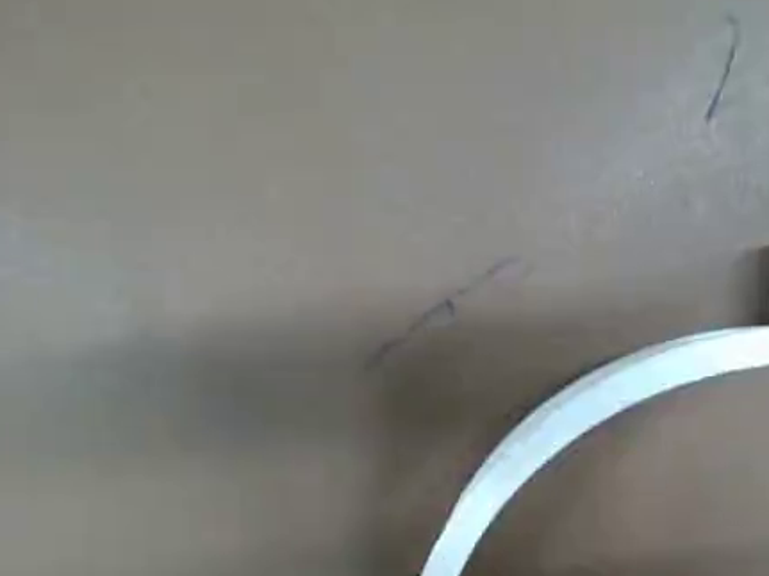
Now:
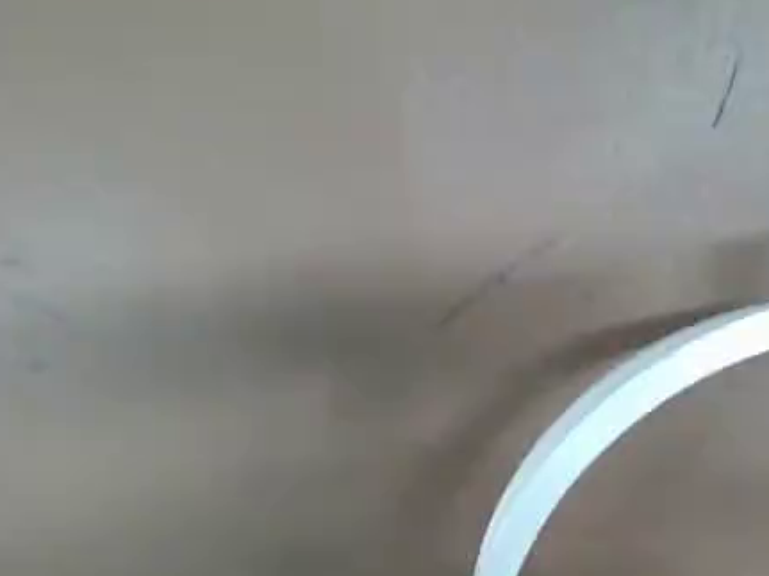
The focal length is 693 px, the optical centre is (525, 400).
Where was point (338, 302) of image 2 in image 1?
[249, 338]
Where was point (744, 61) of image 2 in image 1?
[744, 45]
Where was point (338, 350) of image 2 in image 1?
[248, 397]
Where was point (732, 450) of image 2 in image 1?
[738, 526]
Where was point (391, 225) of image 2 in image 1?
[314, 244]
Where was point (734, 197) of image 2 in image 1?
[734, 210]
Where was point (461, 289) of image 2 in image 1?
[398, 323]
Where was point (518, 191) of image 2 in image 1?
[468, 203]
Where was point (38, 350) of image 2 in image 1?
out of view
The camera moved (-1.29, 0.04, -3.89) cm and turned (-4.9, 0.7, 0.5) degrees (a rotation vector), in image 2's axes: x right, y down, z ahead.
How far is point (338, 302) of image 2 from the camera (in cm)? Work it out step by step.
In image 1: (249, 338)
Lens distortion: small
With the camera's turn undone = (249, 338) rotated by (4.9, -0.7, -0.5) degrees = (235, 280)
Disparity in x = 235 - 338 = -103 px
Pixels from centre = 235 - 525 = -290 px
Depth = (focal length × move right - pixels from centre × move ahead) / disparity = (693 × (-1.29) - (-290) × (-3.89)) / (-103) = (-893.97 - 1128.1) / (-103) = -2022.07 / (-103) = 19.6 cm
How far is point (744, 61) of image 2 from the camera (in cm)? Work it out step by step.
In image 1: (744, 45)
Lens distortion: small
With the camera's turn undone = (744, 45) rotated by (4.9, -0.7, -0.5) degrees = (742, -34)
Disparity in y = -34 - 61 = -95 px
Pixels from centre = -34 - 400 = -434 px
Depth = (focal length × move down - pixels from centre × move ahead) / disparity = (693 × 0.04 - (-434) × (-3.89)) / (-95) = (27.72 - 1688.26) / (-95) = -1660.54 / (-95) = 17.5 cm
